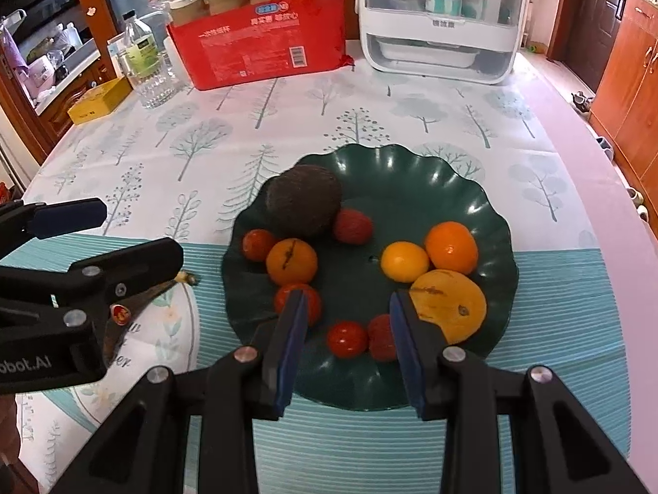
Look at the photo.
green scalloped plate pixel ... x=470, y=196
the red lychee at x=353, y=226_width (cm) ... 3.1
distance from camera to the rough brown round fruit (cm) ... 22.8
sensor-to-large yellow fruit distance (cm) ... 17.3
